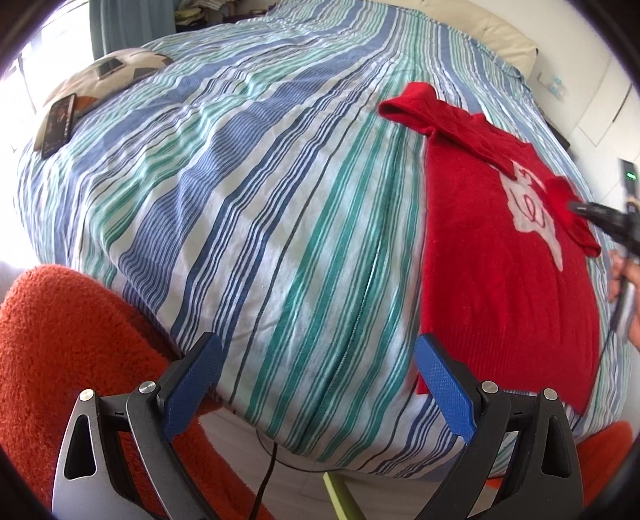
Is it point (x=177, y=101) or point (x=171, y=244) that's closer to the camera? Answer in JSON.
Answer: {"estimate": "point (x=171, y=244)"}
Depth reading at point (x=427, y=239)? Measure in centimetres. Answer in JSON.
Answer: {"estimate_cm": 18.7}
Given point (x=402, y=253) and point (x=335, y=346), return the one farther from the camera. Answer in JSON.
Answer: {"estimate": "point (x=402, y=253)"}
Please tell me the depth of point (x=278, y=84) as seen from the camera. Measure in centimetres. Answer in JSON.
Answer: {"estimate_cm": 29.5}
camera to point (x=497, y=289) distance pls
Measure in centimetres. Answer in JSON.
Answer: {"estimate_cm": 16.8}
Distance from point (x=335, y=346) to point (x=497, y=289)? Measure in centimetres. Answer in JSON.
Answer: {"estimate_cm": 14.8}
